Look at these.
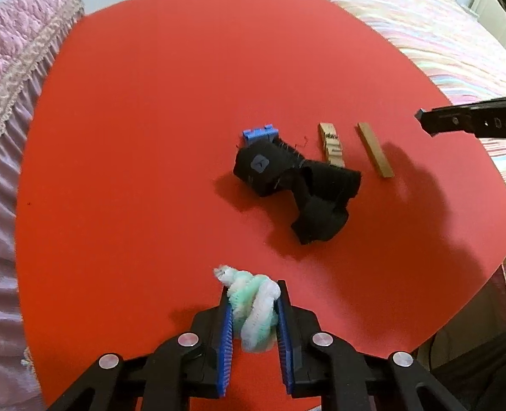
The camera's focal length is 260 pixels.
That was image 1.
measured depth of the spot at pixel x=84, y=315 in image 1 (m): 0.14
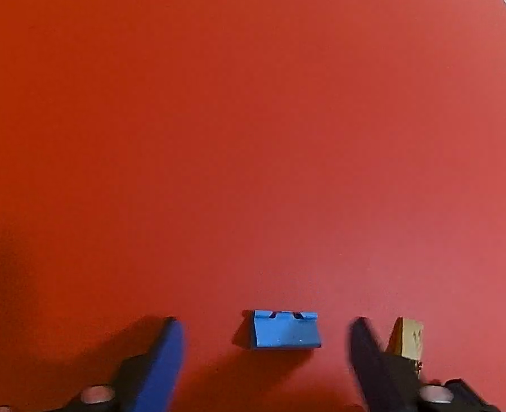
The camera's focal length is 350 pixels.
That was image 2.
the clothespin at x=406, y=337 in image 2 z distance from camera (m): 0.13
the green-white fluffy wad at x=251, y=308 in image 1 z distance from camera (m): 0.10
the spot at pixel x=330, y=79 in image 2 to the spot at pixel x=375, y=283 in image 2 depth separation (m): 0.03
